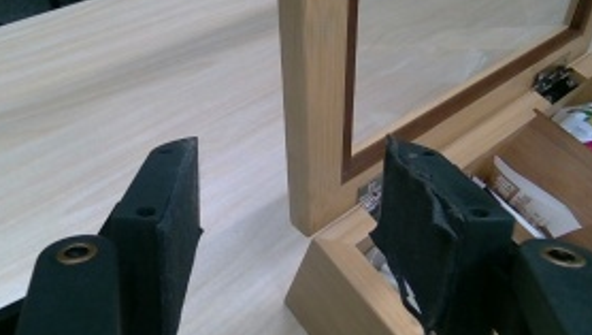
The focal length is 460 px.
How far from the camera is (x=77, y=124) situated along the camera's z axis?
0.288m

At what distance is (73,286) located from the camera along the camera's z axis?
6.0 cm

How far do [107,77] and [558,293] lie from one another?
0.312 metres

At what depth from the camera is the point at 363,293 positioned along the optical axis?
177mm

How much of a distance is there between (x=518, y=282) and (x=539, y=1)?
0.716 ft

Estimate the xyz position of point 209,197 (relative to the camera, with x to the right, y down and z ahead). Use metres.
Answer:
(-0.052, 0.018, 0.275)

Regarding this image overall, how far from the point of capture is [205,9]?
37.8cm

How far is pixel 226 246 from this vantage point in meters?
0.258

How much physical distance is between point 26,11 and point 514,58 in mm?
1370

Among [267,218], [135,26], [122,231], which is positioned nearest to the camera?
[122,231]

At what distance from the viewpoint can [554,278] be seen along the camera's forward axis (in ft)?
0.220

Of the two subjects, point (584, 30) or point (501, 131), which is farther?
point (584, 30)

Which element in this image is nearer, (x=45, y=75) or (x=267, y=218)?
(x=267, y=218)

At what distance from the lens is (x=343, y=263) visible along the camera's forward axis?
0.598ft

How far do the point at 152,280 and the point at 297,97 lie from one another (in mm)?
91

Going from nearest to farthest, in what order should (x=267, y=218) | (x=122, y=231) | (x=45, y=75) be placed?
(x=122, y=231)
(x=267, y=218)
(x=45, y=75)

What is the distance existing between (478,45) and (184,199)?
18.8 centimetres

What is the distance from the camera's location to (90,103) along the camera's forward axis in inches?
11.80

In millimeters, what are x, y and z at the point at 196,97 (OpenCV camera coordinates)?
(-70, -49, 320)

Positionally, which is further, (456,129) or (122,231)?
(456,129)

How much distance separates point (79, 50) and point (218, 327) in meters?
0.227

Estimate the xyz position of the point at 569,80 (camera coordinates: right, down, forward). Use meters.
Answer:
(0.158, -0.051, 0.281)

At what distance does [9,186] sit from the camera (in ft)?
0.833
